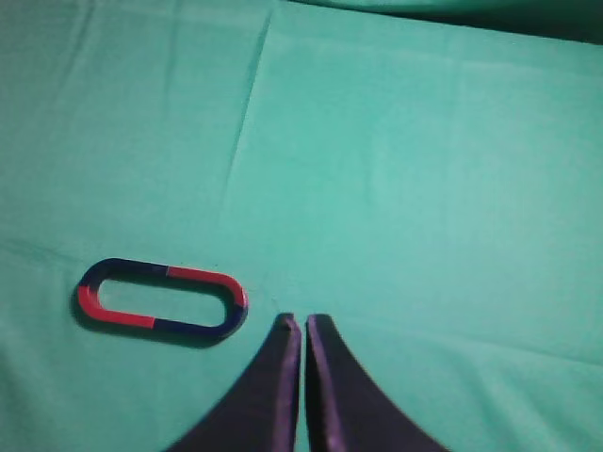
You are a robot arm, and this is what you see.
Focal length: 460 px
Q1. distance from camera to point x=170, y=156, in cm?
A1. 51.3 centimeters.

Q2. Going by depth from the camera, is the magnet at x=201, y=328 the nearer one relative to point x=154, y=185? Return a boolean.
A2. True

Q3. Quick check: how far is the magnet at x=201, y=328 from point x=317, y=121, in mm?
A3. 254 millimeters.

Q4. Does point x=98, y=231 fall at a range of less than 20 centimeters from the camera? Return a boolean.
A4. False

